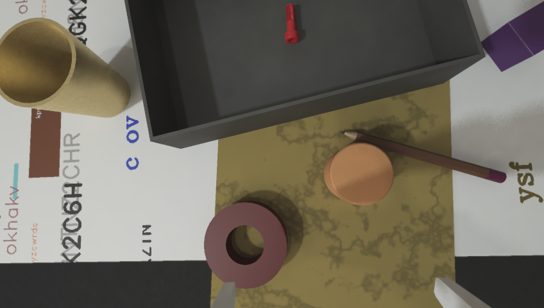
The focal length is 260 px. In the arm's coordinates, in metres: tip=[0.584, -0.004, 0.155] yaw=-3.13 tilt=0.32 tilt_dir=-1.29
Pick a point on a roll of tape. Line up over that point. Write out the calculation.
Roll of tape: pixel (239, 264)
Where the gripper would land: (316, 233)
Error right in the picture ≈ -0.064 m
Error up in the picture ≈ -0.020 m
Picture right, in the arm's axes = (cos(yaw), sin(yaw)) = (cos(-3.13), sin(-3.13)) = (-1.000, -0.012)
Picture up, in the arm's axes = (-sin(yaw), cos(yaw)) = (0.012, -1.000)
Move = error right × picture right + error up × picture up = -0.064 × (-1.000, -0.012) + (-0.020) × (0.012, -1.000) = (0.064, 0.021) m
New position = tip + move = (0.584, -0.004) + (0.064, 0.021) = (0.648, 0.017) m
Distance to move = √(0.064² + 0.021²) = 0.067 m
Already lined up (within 0.02 m)? 0.067 ≥ 0.02, so no
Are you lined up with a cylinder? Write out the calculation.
Cylinder: pixel (359, 174)
Where the gripper would land: (316, 233)
Error right in the picture ≈ 0.029 m
Error up in the picture ≈ 0.052 m
Picture right, in the arm's axes = (cos(yaw), sin(yaw)) = (cos(-3.13), sin(-3.13)) = (-1.000, -0.012)
Picture up, in the arm's axes = (-sin(yaw), cos(yaw)) = (0.012, -1.000)
Move = error right × picture right + error up × picture up = 0.029 × (-1.000, -0.012) + 0.052 × (0.012, -1.000) = (-0.028, -0.052) m
New position = tip + move = (0.584, -0.004) + (-0.028, -0.052) = (0.556, -0.056) m
Distance to move = √((-0.028)² + (-0.052)²) = 0.059 m
Lined up (within 0.02 m)? 0.059 ≥ 0.02, so no
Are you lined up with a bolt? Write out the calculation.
Bolt: pixel (291, 25)
Where the gripper would land: (316, 233)
Error right in the picture ≈ -0.017 m
Error up in the picture ≈ 0.186 m
Picture right, in the arm's axes = (cos(yaw), sin(yaw)) = (cos(-3.13), sin(-3.13)) = (-1.000, -0.012)
Picture up, in the arm's axes = (-sin(yaw), cos(yaw)) = (0.012, -1.000)
Move = error right × picture right + error up × picture up = -0.017 × (-1.000, -0.012) + 0.186 × (0.012, -1.000) = (0.019, -0.186) m
New position = tip + move = (0.584, -0.004) + (0.019, -0.186) = (0.603, -0.190) m
Distance to move = √(0.019² + (-0.186)²) = 0.187 m
Lined up (within 0.02 m)? 0.187 ≥ 0.02, so no
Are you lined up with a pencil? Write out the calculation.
Pencil: pixel (428, 156)
Where the gripper would land: (316, 233)
Error right in the picture ≈ 0.095 m
Error up in the picture ≈ 0.065 m
Picture right, in the arm's axes = (cos(yaw), sin(yaw)) = (cos(-3.13), sin(-3.13)) = (-1.000, -0.012)
Picture up, in the arm's axes = (-sin(yaw), cos(yaw)) = (0.012, -1.000)
Move = error right × picture right + error up × picture up = 0.095 × (-1.000, -0.012) + 0.065 × (0.012, -1.000) = (-0.094, -0.066) m
New position = tip + move = (0.584, -0.004) + (-0.094, -0.066) = (0.490, -0.070) m
Distance to move = √((-0.094)² + (-0.066)²) = 0.115 m
Lined up (within 0.02 m)? 0.115 ≥ 0.02, so no
